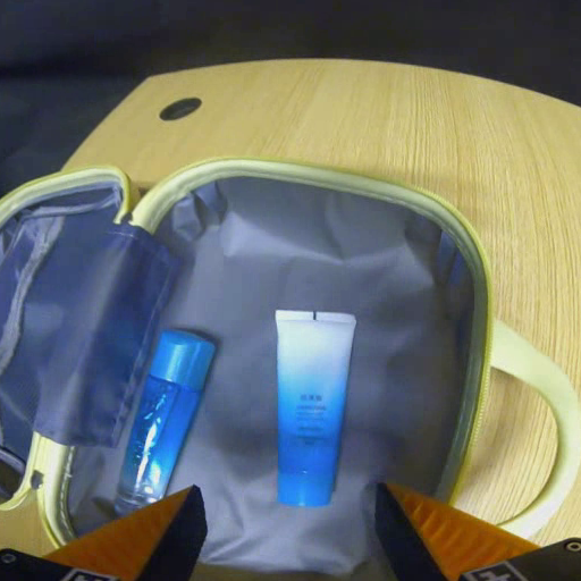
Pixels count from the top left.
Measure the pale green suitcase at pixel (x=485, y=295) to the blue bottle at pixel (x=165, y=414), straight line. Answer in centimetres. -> 19.4 centimetres
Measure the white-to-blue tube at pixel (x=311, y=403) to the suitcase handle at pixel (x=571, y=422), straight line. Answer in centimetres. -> 13.9 centimetres
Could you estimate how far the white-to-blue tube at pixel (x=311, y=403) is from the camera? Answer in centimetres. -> 20.0 centimetres
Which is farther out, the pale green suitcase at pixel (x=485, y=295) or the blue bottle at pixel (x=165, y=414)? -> the blue bottle
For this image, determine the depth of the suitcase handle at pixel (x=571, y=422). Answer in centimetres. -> 12.4 centimetres
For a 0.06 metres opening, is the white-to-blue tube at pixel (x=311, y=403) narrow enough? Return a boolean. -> true
